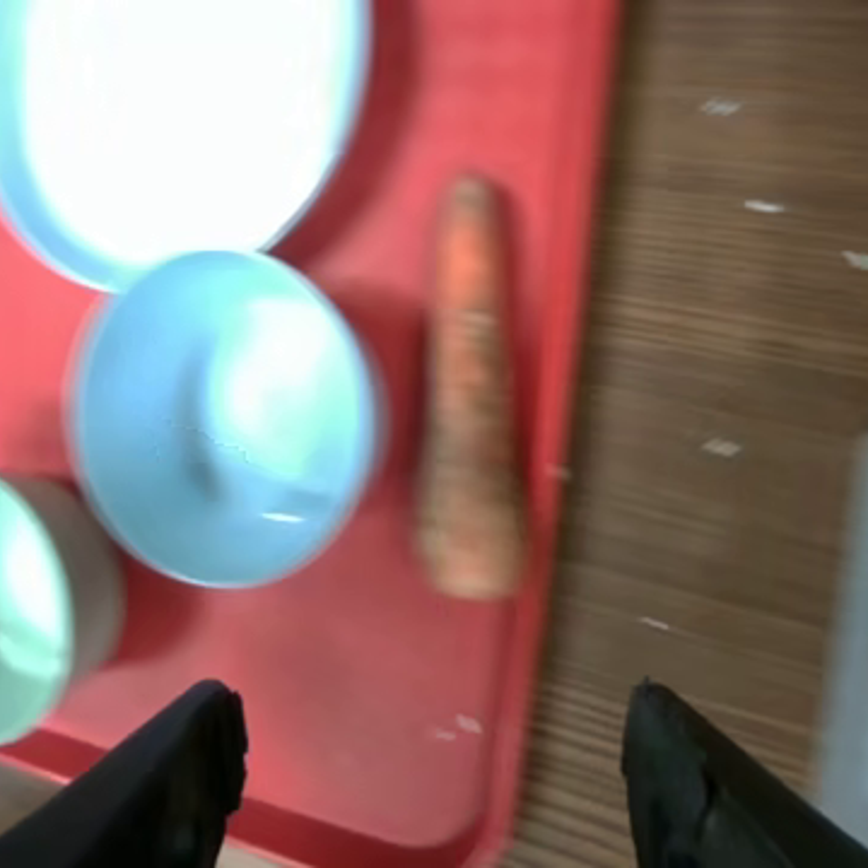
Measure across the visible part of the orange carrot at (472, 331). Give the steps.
Physical span: about 14.1 cm
Edges: (472, 179), (472, 596)
Span in pixels = 596 - 179 = 417 px
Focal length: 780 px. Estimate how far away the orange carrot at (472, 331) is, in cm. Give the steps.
Distance = focal length * physical span / span in pixels = 780 * 14.1 / 417 = 26.4 cm
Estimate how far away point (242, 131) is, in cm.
30.9
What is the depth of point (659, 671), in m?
0.275
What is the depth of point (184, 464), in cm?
32.1
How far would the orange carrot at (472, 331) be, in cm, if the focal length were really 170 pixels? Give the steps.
Distance = focal length * physical span / span in pixels = 170 * 14.1 / 417 = 5.7 cm
